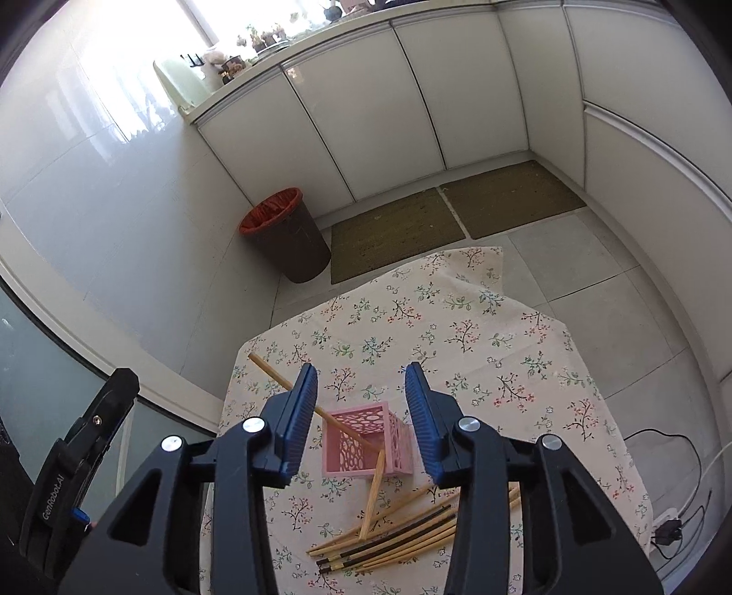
the surface at (499, 358) distance from lens (cm): 34.7
the surface at (218, 119) depth from viewpoint (cm): 78.1
the surface at (414, 294) depth value (cm): 46.4
